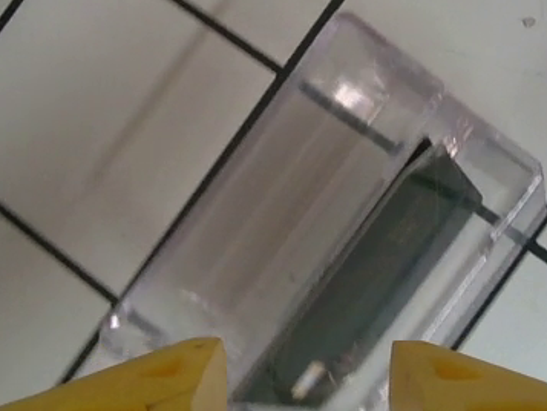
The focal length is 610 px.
Out of the spot at pixel (457, 134) and the spot at pixel (431, 170), which is closer in? The spot at pixel (431, 170)
dist the spot at pixel (365, 206) to the spot at pixel (457, 134)? About 40mm
How far apart, point to point, are the spot at pixel (431, 170) and the spot at pixel (533, 86)? About 67mm
Estimate depth: the spot at pixel (60, 313). About 223mm
How far from the camera would you say the spot at pixel (58, 322) is? About 223mm
How far away from the viewer does the spot at pixel (365, 206) sit? About 206mm
How much distance separates the camera from the spot at pixel (489, 8)? About 200mm
The spot at pixel (533, 86) — depth? About 199mm
